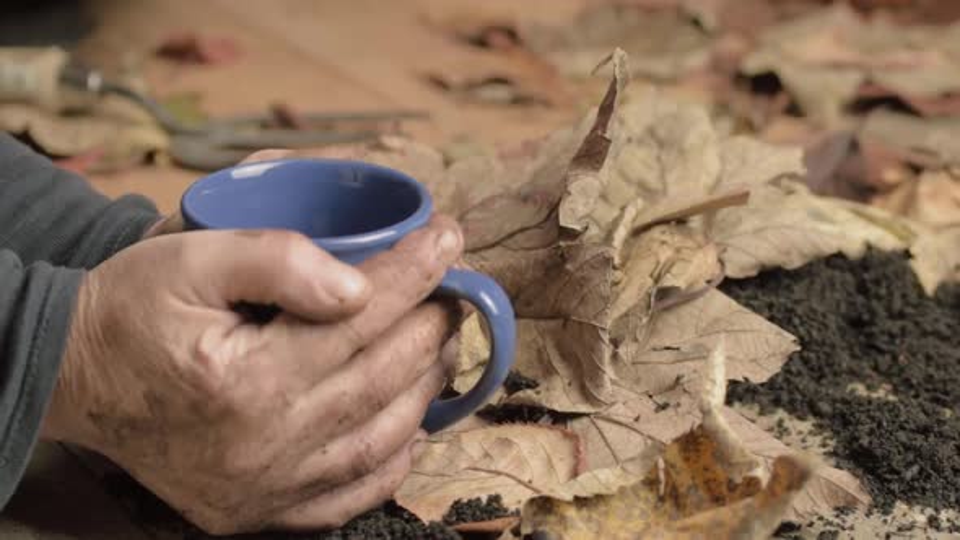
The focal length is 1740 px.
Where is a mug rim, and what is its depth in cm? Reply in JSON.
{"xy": [324, 239], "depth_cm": 55.1}
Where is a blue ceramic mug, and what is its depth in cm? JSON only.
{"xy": [350, 238], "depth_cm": 55.5}
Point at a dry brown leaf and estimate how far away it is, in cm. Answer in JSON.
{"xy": [799, 230], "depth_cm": 78.1}
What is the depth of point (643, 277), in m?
0.71
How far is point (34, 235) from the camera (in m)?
0.69
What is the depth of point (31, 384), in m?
0.57
